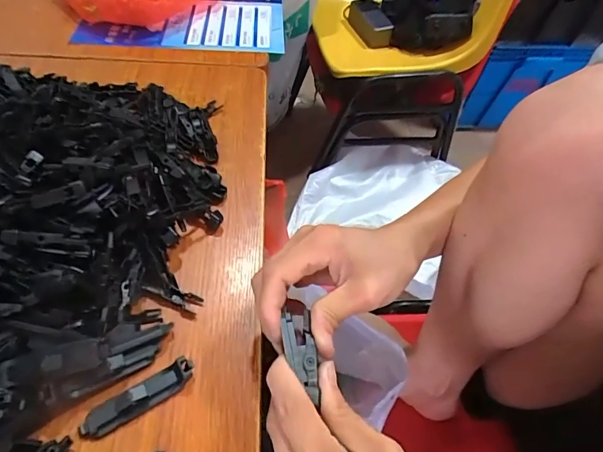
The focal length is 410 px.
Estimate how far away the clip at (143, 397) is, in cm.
26.7
